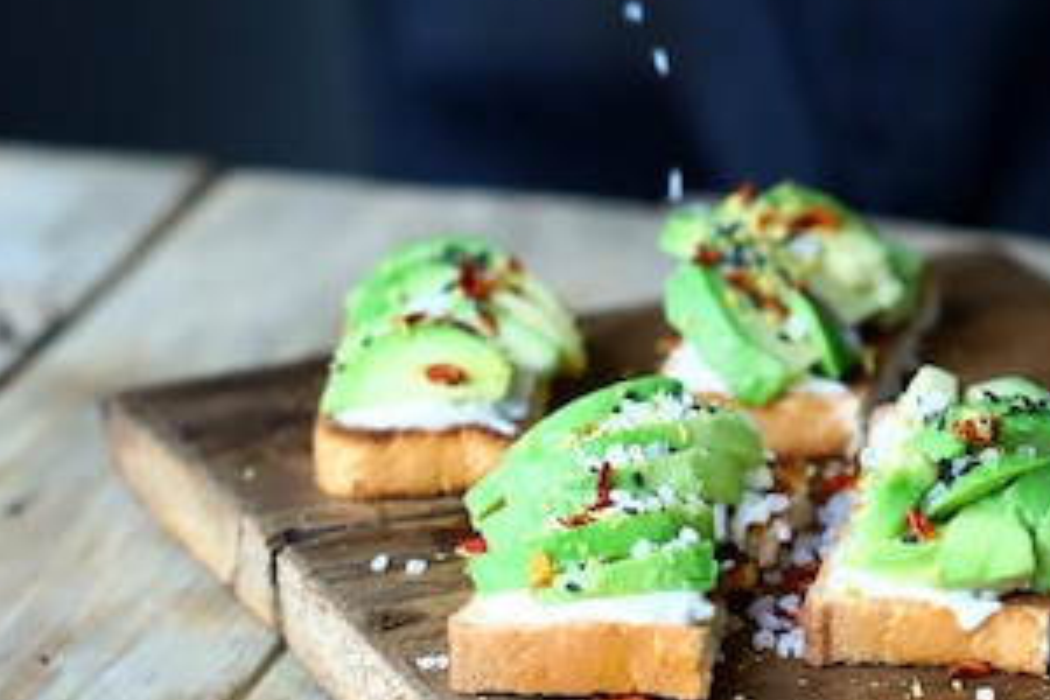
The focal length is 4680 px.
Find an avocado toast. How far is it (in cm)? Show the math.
Location: (610, 547)
Edges: (484, 691), (719, 404)
Apparent span = √((719 − 484)² + (691 − 404)²) = 371 px
Actual span ≈ 6.2 cm
Distance = focal length × actual span ÷ apparent span = 4680 × 6.2 ÷ 371 = 78.2 cm
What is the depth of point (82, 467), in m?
0.919
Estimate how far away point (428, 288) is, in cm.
88.1
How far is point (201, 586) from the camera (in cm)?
86.3
